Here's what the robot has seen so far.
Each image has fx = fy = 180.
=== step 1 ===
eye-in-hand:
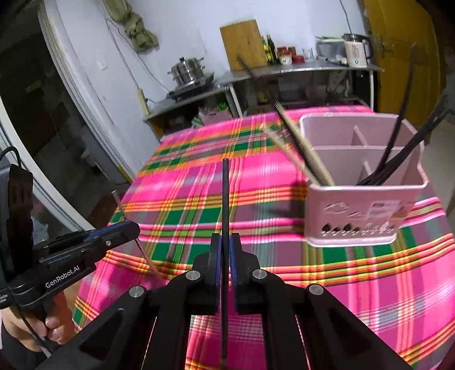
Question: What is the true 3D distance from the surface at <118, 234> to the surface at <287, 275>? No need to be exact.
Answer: Somewhere around 201 mm.

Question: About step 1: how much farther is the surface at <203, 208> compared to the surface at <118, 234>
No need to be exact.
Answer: Depth difference is 198 mm.

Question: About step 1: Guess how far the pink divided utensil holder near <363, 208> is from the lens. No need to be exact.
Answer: Close to 150 mm.

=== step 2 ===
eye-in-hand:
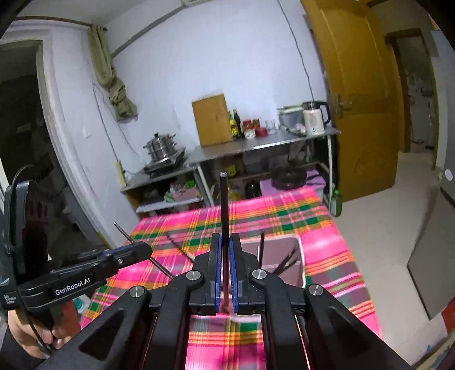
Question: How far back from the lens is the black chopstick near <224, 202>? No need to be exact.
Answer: It's 101 mm away.

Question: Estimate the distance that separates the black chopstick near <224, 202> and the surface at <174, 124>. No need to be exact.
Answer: About 1759 mm.

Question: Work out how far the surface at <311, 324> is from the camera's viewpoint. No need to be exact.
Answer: It's roughly 50 mm from the lens.

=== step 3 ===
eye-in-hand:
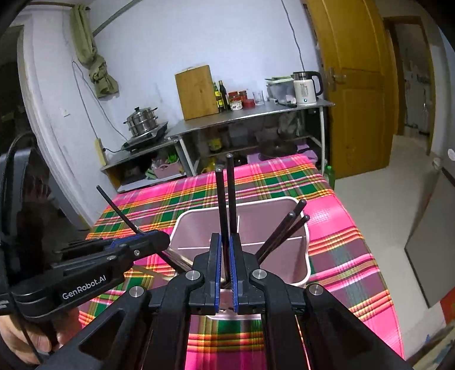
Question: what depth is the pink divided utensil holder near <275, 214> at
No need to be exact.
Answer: Close to 219 mm.

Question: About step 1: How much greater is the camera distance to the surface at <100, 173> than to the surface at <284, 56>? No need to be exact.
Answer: 1368 mm.

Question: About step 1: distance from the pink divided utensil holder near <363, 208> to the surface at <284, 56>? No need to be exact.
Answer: Best guess: 1469 mm.

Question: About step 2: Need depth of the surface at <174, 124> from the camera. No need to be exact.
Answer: 1668 mm or so.

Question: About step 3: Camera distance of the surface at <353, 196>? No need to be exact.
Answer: Close to 1248 mm.

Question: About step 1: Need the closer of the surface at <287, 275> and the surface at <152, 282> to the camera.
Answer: That would be the surface at <287, 275>.

